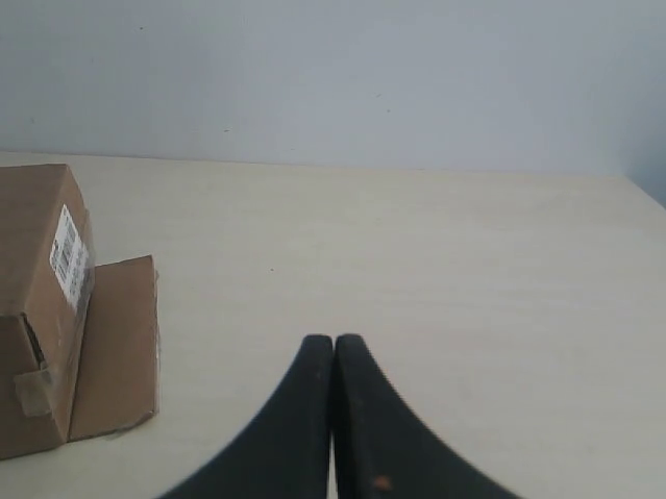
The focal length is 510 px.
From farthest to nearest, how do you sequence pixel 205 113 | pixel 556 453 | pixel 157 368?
pixel 205 113 → pixel 157 368 → pixel 556 453

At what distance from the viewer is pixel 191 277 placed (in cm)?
46.4

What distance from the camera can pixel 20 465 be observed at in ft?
0.988

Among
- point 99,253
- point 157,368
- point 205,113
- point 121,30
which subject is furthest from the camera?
point 205,113

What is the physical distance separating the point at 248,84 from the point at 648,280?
0.486m

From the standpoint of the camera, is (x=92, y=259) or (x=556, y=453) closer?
(x=556, y=453)

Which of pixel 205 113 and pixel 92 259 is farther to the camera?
pixel 205 113

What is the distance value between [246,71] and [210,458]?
0.460 m

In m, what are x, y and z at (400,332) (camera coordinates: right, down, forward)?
(0.054, 0.067, 0.415)

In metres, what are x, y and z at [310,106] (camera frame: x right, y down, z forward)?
(-0.029, -0.181, 0.645)

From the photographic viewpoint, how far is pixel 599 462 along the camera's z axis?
32.5 cm

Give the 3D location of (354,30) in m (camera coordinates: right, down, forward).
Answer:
(0.026, -0.256, 0.594)

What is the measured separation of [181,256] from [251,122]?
9.46 inches

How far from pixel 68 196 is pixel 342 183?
13.33 inches

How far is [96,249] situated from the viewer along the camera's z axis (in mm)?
493

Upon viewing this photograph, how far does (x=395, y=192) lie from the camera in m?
0.633

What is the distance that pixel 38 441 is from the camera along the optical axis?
0.301 meters

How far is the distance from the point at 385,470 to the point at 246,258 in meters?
0.436

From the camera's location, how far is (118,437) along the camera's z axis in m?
0.321

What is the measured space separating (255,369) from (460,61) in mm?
447

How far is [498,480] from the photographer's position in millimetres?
310

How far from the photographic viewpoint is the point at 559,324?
43.6cm

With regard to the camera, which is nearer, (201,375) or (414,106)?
(201,375)
